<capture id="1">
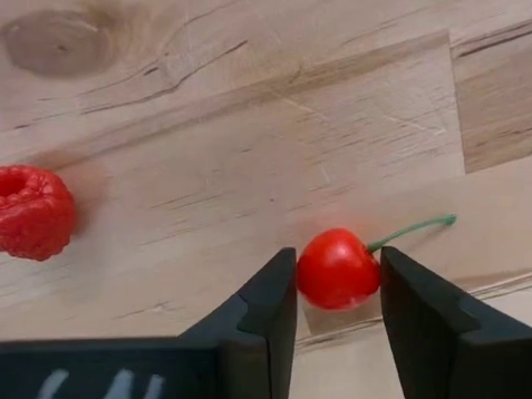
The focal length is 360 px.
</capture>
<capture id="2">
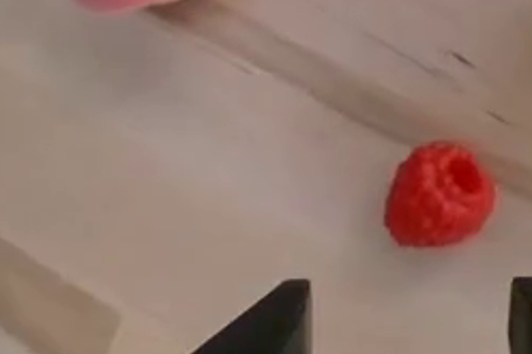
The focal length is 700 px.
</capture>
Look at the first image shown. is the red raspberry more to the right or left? left
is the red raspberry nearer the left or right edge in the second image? right
